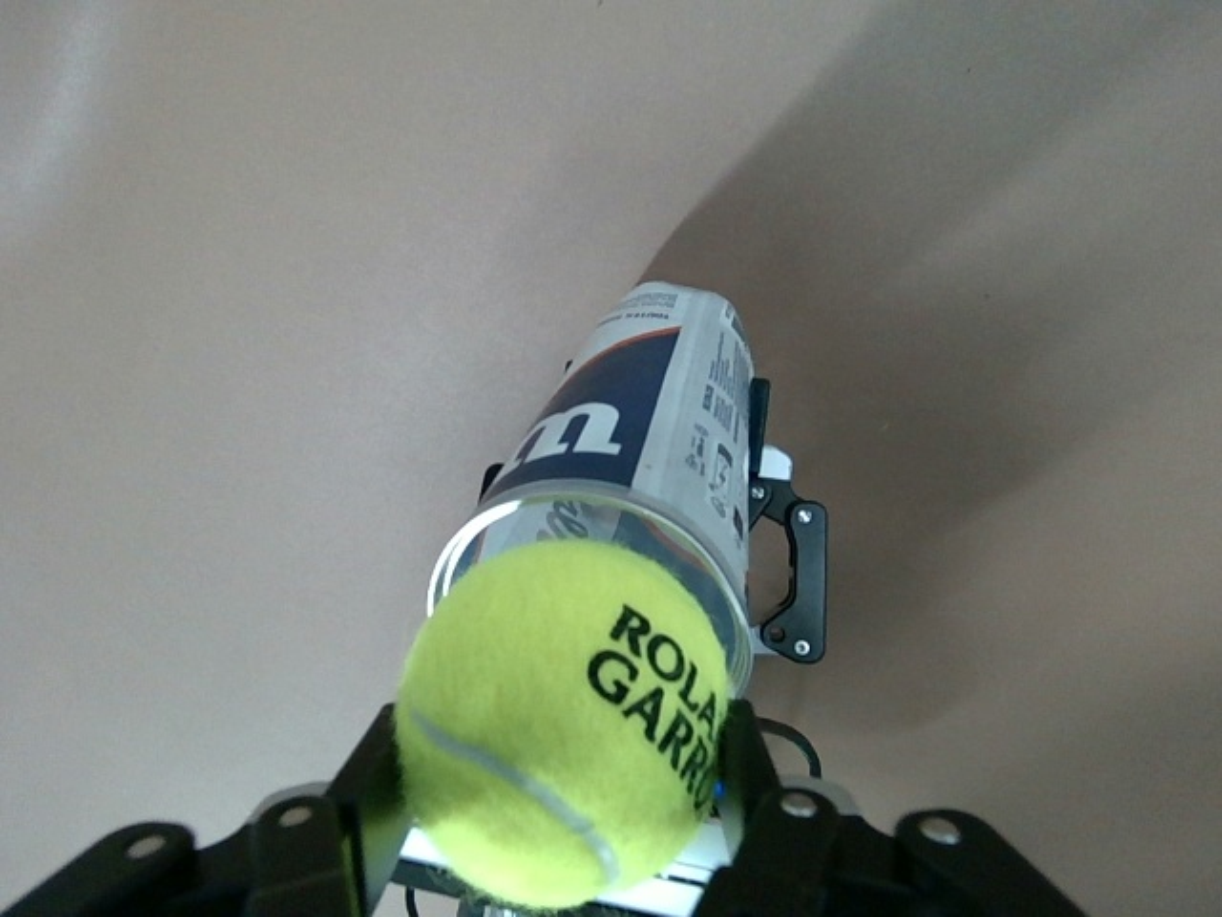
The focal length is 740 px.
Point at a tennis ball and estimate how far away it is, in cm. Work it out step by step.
Location: (562, 705)
Edges: (396, 724), (722, 724)
Size in pixels = 722 - 396 = 326 px
Real size ≈ 6.1 cm
Distance from the camera = focal length · real size / size in pixels = 740 · 6.1 / 326 = 13.8 cm
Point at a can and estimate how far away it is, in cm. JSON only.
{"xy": [634, 459], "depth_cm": 17.6}
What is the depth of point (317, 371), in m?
0.405
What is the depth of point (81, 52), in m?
0.336
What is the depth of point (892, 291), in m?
0.323
